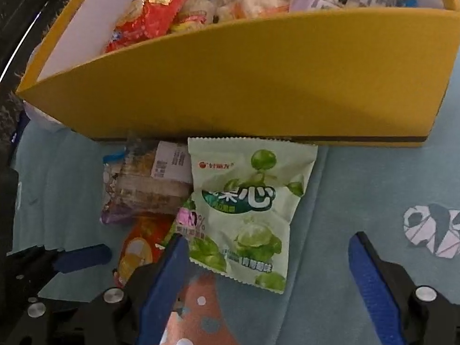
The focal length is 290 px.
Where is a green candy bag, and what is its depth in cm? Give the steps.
Location: (249, 184)
Opposite edges: (222, 274), (254, 138)
Apparent size = √((254 − 222)² + (274 − 138)²) = 140 px
Actual size ≈ 9.3 cm
Distance = focal length × actual size / apparent size = 290 × 9.3 / 140 = 19.3 cm
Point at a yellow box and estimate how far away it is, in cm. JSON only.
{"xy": [355, 74], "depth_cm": 11.9}
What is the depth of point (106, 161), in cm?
23.4
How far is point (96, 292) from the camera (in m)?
0.224
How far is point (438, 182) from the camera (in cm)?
16.6
